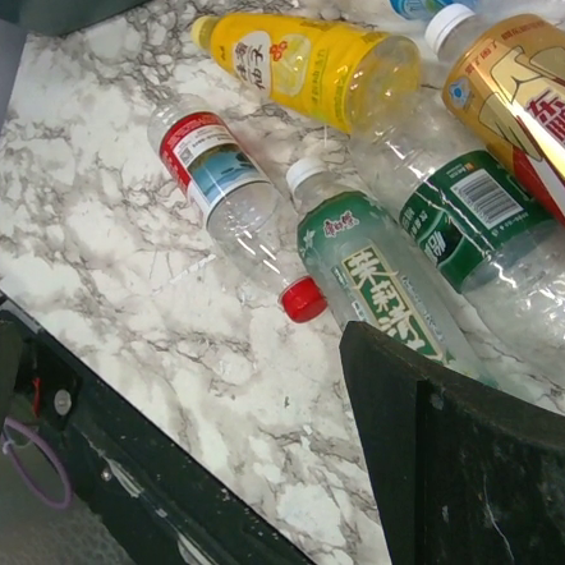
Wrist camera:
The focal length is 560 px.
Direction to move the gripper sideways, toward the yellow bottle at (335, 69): right.
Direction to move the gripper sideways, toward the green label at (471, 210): right.
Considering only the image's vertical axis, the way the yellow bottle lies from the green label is up.
